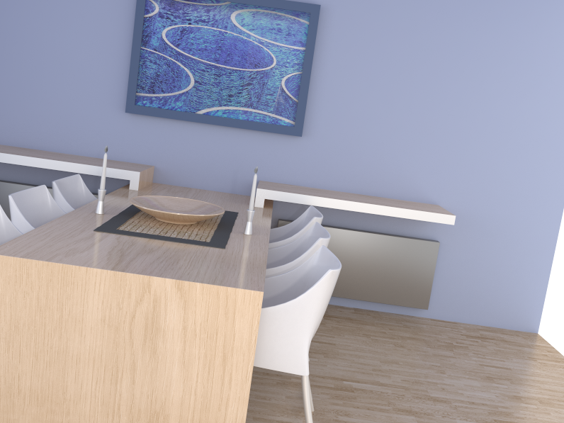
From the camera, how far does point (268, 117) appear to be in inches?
172

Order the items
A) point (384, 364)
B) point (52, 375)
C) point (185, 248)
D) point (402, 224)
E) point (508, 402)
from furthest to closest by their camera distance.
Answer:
point (402, 224), point (384, 364), point (508, 402), point (185, 248), point (52, 375)

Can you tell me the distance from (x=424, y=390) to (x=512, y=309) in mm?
1611

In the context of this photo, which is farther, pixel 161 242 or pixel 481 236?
pixel 481 236

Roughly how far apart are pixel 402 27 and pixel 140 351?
3.05 metres

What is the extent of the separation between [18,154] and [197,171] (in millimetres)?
1207

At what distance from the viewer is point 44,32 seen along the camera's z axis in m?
4.35

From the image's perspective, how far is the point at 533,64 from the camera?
4386 millimetres

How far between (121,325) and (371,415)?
4.49 feet

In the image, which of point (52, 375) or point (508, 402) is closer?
point (52, 375)

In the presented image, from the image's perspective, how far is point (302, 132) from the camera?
14.6ft

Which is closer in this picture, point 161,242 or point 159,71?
point 161,242

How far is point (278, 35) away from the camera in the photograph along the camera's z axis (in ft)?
14.1

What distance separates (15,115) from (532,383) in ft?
12.6

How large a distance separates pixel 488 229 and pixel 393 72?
4.32 feet

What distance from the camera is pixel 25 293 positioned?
2.23m

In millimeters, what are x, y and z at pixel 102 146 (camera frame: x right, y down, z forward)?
(-1292, -469, 4478)

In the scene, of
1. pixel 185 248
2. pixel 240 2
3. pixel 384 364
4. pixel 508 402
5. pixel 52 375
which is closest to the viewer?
pixel 52 375

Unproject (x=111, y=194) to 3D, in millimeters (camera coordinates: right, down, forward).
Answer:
(-1033, -103, 3778)

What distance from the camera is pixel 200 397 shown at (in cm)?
229

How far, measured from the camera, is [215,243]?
2.86 meters

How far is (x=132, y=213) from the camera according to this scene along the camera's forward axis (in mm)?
3268

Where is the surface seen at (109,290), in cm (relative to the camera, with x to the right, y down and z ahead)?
(-62, 28, 223)
